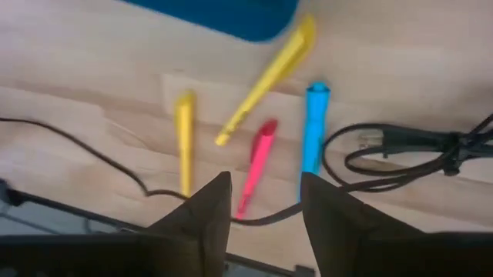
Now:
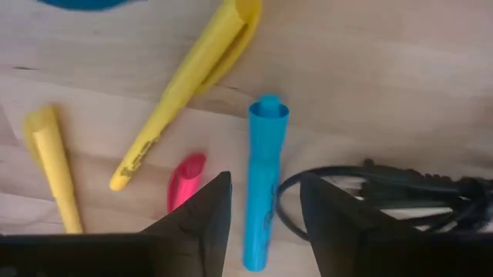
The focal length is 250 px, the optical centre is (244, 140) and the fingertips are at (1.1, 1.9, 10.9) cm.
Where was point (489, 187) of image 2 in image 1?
[462, 137]
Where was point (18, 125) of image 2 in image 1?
[170, 104]
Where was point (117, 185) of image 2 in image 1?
[221, 141]
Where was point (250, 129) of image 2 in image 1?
[307, 101]
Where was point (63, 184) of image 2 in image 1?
[187, 143]
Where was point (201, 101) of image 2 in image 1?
[277, 87]
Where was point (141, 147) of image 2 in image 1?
[239, 115]
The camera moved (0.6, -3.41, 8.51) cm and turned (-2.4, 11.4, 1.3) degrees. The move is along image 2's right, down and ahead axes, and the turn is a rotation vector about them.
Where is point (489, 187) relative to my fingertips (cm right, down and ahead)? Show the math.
Match in image 1: (462, 137)
Lens distortion: small
Without the rotation = (462, 137) rotated by (2.4, -11.4, -1.3) degrees = (387, 124)
Parallax in x = 387 - 489 = -102 px
Pixels from centre = 387 - 244 = 143 px
Depth = (focal length · move right - pixels from centre · move ahead) / parallax = (250 · 0.6 - 143 · 8.51) / (-102) = (150 - 1216.93) / (-102) = -1066.93 / (-102) = 10.5 cm
Right of the camera = (x - centre x) · depth / focal length = (489 - 244) · 10.5 / 250 = 10.3 cm
Down from the camera = (y - centre y) · depth / focal length = (187 - 140) · 10.5 / 250 = 2.0 cm
Offset = (right, down, depth) - fingertips = (10.3, 2.0, 10.5) - (1.1, 1.9, 10.9) = (9.2, 0.1, -0.4) cm
Between the fingers? no
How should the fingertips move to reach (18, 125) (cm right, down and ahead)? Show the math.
Match in image 1: (170, 104)
Lens distortion: small
Without the rotation = (170, 104) rotated by (2.4, -11.4, -1.3) degrees = (110, 92)
Parallax in x = 110 - 18 = 92 px
Pixels from centre = 110 - 244 = -134 px
Depth = (focal length · move right - pixels from centre · move ahead) / parallax = (250 · 0.6 - (-134) · 8.51) / 92 = (150 - (-1140.34)) / 92 = 1290.34 / 92 = 14.0 cm
Right of the camera = (x - centre x) · depth / focal length = (18 - 244) · 14.0 / 250 = -12.7 cm
Down from the camera = (y - centre y) · depth / focal length = (125 - 140) · 14.0 / 250 = -0.8 cm
Offset = (right, down, depth) - fingertips = (-12.7, -0.8, 14.0) - (1.1, 1.9, 10.9) = (-13.8, -2.7, 3.1) cm
Between the fingers? no
